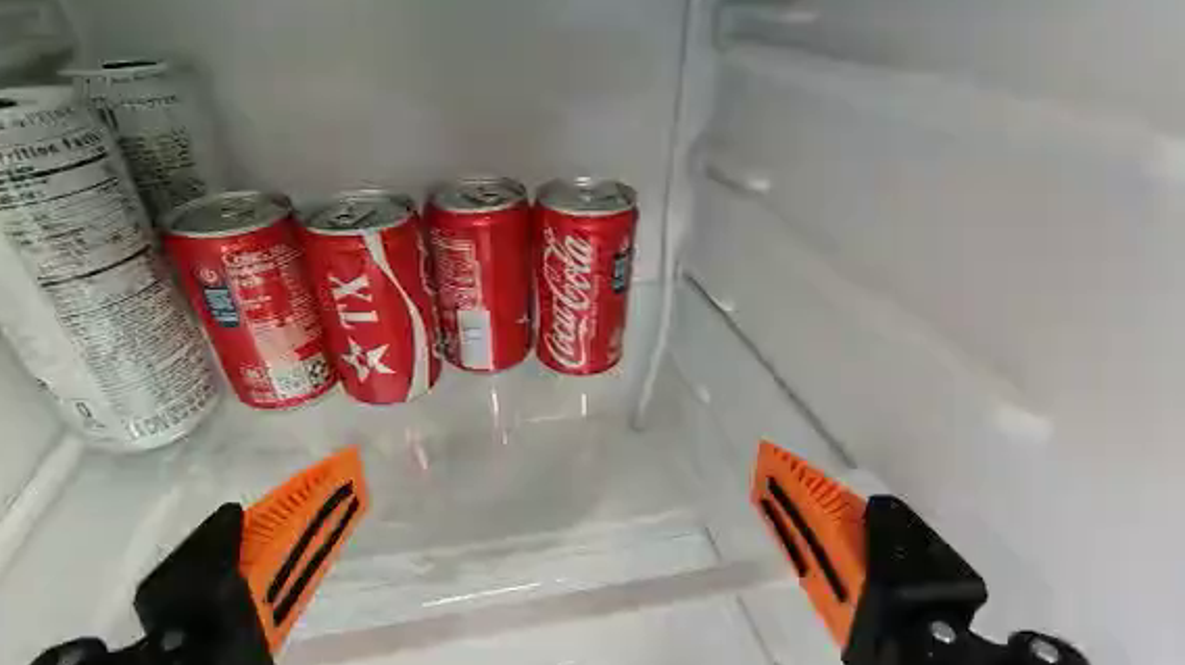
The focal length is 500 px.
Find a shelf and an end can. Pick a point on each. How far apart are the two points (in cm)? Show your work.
Shelf: at (478, 557), depth ≈ 39.1 cm
End can: at (589, 278), depth ≈ 26.1 cm
Offset in the image plane ≈ 21.7 cm
Depth offset = 39.1 − 26.1 = 13.0 cm
Distance = √(offset in the image plane² + depth offset²) = √(21.7² + 13.0²) = 25.3 cm
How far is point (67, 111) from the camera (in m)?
0.18
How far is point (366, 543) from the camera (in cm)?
39.6
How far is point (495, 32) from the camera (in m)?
0.30
